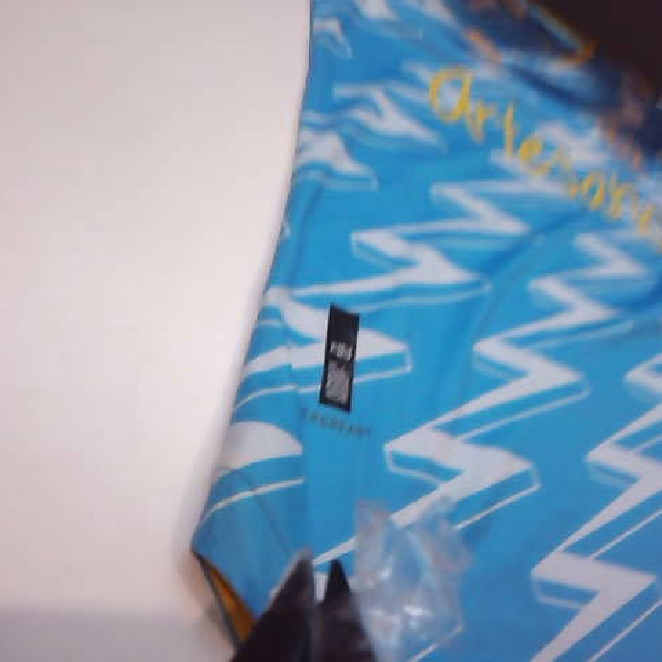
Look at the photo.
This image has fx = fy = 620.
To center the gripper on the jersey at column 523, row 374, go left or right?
right

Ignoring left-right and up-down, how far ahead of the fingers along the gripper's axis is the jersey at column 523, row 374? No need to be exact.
23cm

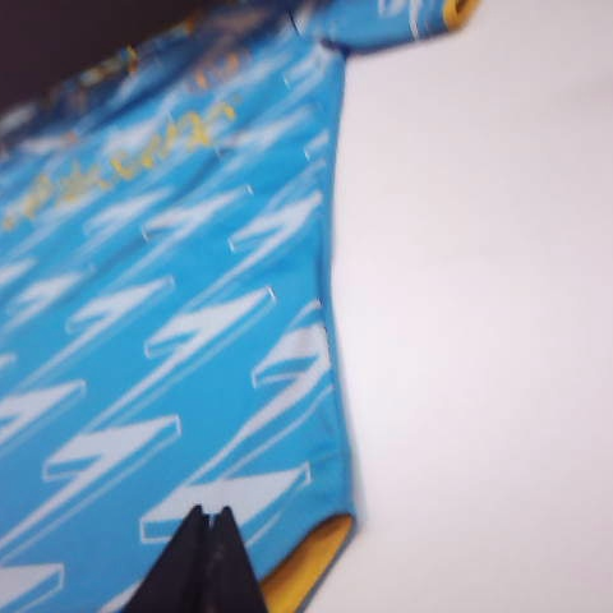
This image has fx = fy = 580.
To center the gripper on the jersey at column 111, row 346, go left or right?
left

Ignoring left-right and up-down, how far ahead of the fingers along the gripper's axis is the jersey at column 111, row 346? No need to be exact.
25cm

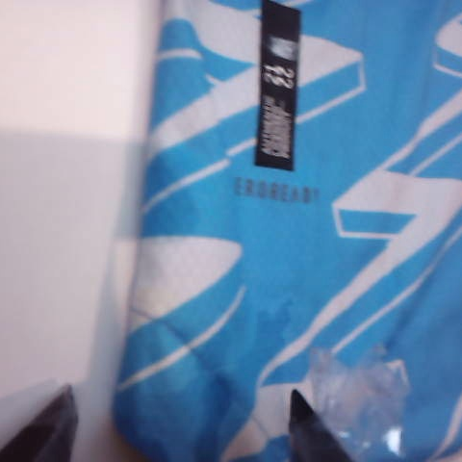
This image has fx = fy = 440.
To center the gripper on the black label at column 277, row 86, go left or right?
right

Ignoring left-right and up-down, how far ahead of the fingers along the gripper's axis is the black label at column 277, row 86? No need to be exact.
8cm

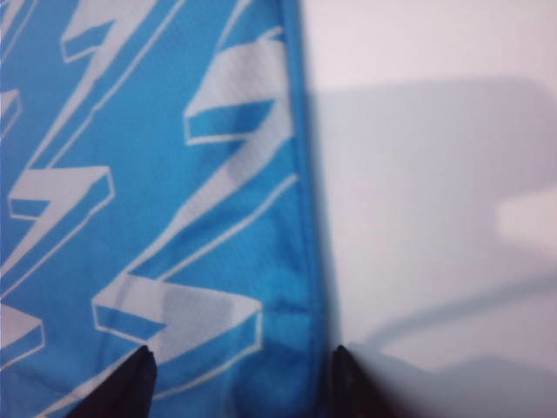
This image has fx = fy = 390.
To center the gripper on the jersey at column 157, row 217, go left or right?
left

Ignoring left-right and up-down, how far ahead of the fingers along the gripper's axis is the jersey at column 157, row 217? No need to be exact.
6cm

